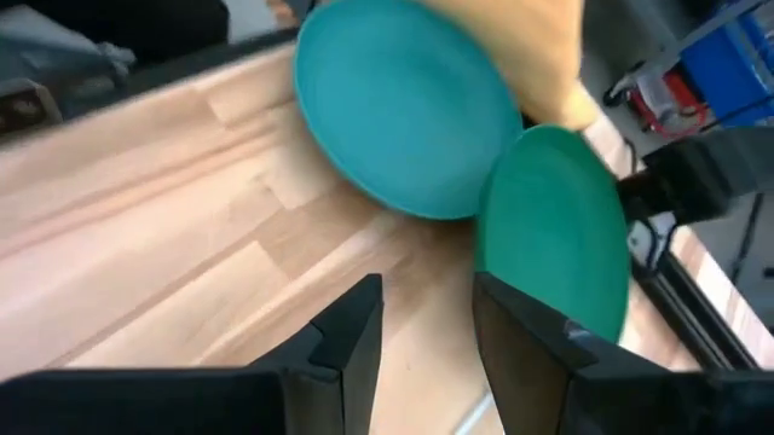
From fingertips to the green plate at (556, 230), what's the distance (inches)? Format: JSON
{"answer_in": 13.9}
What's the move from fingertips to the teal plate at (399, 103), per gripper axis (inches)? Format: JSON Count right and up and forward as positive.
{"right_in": 0.0, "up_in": 1.0, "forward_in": 12.7}
